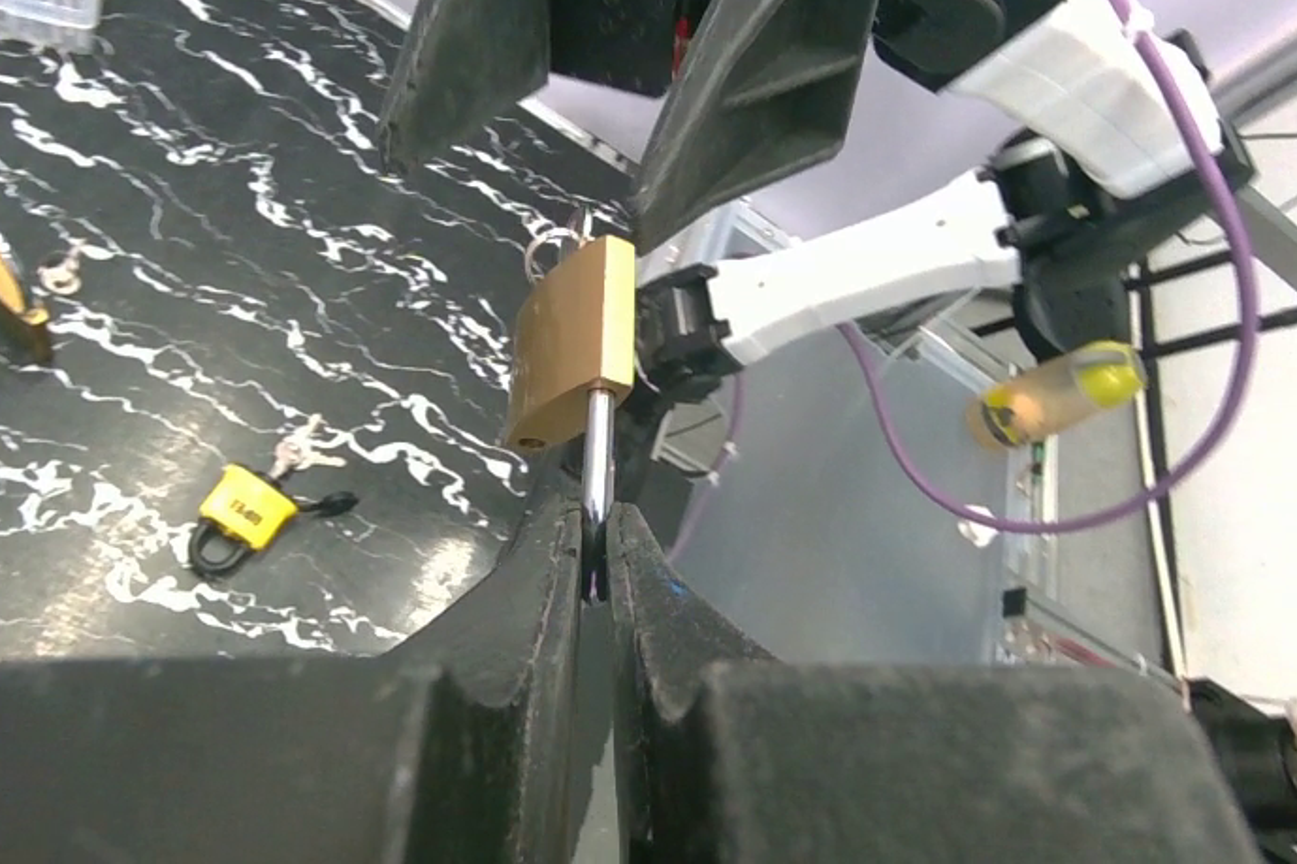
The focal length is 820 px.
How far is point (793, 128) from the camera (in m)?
0.204
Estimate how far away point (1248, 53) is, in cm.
60.1
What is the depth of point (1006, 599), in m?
0.838
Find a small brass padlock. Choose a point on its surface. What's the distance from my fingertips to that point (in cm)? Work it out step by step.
Where the fingertips would meet: pixel (591, 517), depth ≈ 14.9 cm
Small brass padlock: pixel (576, 313), depth ≈ 15.4 cm
Forward = object depth − fingertip depth = 15.4 − 14.9 = 0.5 cm
Right of the fingertips ≈ -0.3 cm
Down from the fingertips ≈ -3.8 cm
Distance = √(forward² + right² + down²) = √(0.5² + (-0.3)² + (-3.8)²) = 3.8 cm
